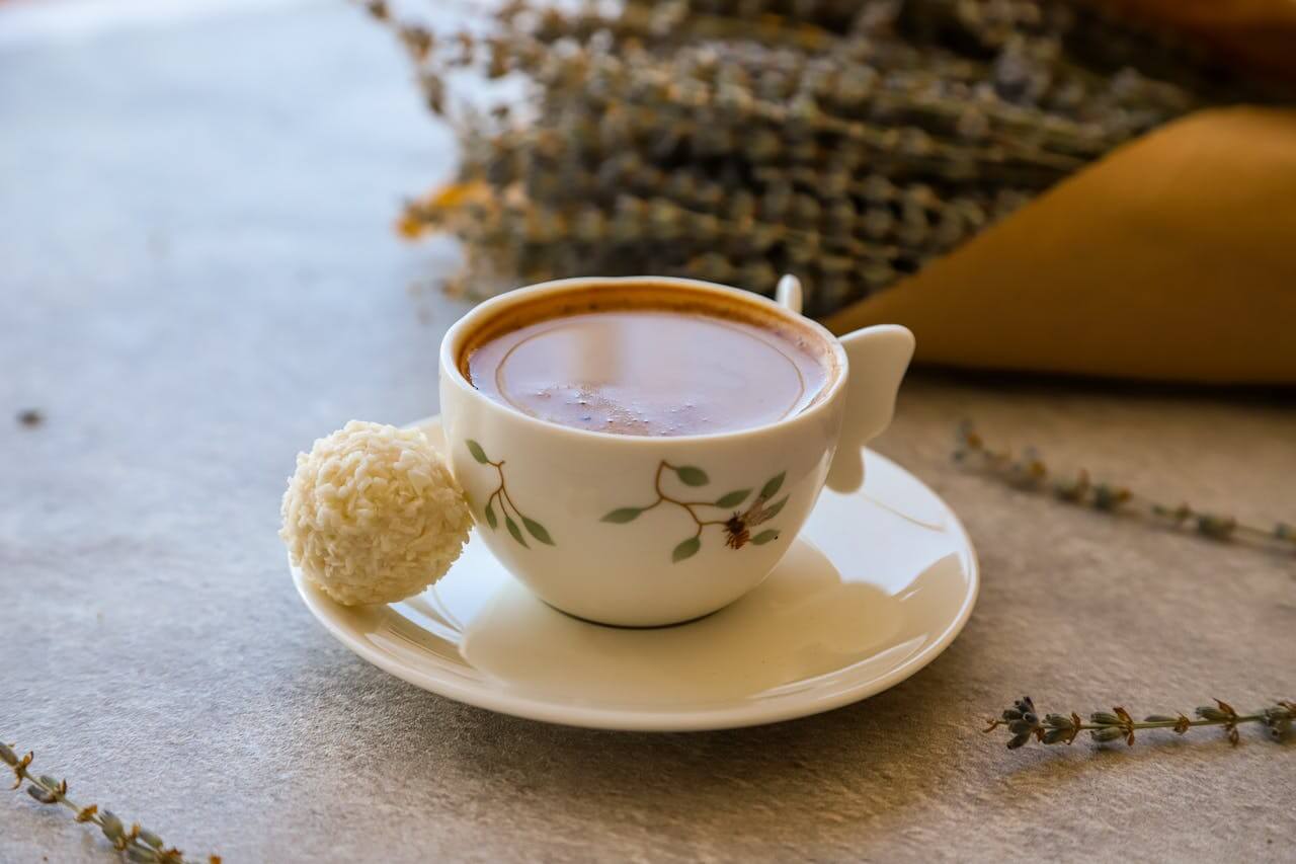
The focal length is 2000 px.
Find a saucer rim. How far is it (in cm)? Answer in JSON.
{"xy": [647, 715], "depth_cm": 30.5}
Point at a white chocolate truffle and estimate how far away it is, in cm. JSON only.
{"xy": [375, 514], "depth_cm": 32.0}
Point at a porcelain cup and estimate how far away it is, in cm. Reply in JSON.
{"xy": [661, 486], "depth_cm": 31.3}
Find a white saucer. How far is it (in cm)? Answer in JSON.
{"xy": [703, 666], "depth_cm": 32.5}
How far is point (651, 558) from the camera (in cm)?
32.0
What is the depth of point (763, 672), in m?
0.323
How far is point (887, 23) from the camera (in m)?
0.474
